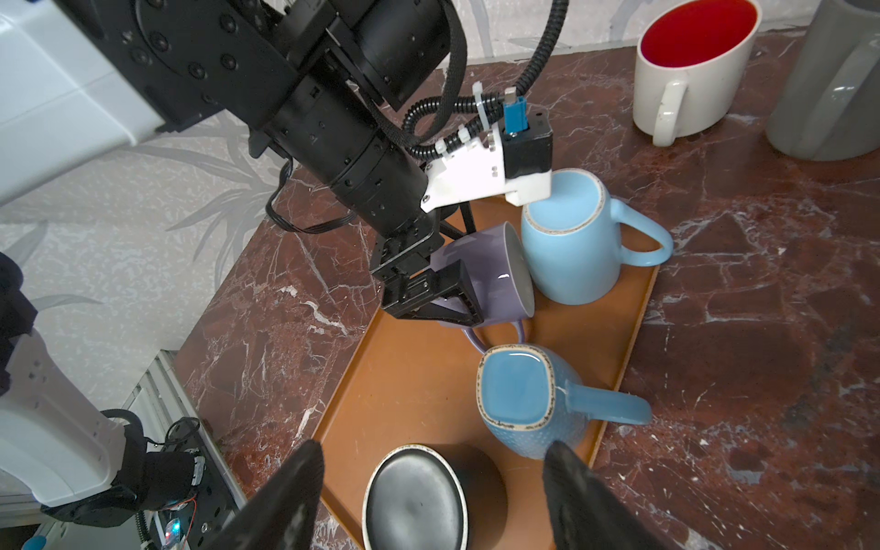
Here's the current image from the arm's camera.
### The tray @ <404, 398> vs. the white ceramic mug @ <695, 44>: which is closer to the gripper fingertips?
The tray.

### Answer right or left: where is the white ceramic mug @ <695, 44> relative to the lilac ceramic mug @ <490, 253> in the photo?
Right.

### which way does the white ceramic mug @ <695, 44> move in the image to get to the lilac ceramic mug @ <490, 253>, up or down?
Down.

